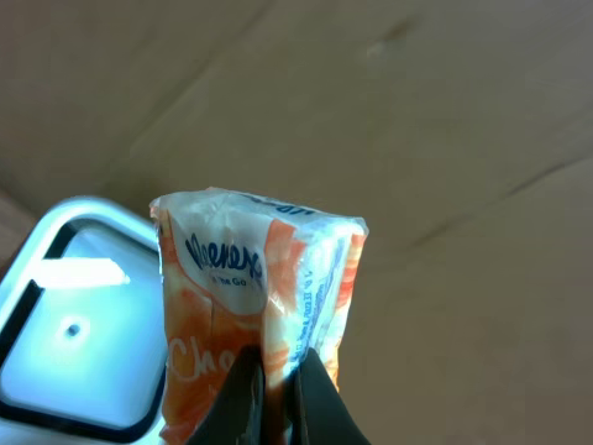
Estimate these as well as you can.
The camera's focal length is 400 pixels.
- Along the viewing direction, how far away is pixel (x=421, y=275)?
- 0.243 m
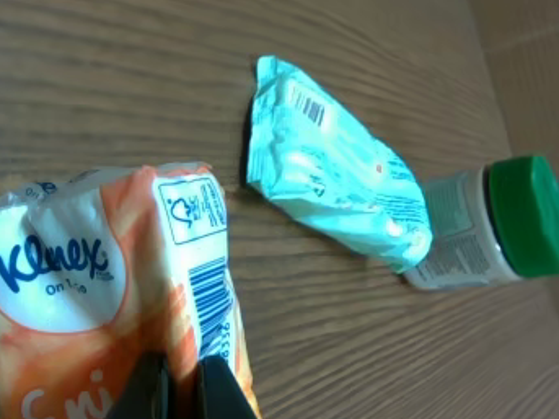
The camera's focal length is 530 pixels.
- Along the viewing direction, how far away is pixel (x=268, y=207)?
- 0.246 m
